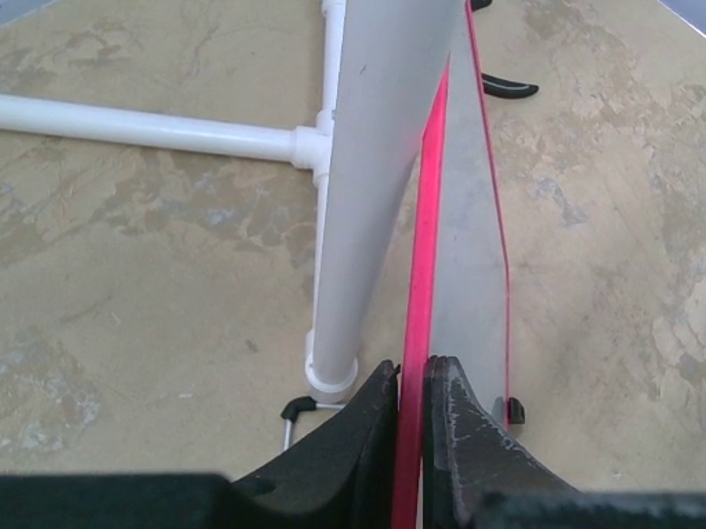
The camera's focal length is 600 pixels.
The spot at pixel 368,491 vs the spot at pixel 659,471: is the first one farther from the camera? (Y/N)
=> N
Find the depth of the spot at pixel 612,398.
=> 45.0 cm
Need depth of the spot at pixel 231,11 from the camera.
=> 57.0 cm
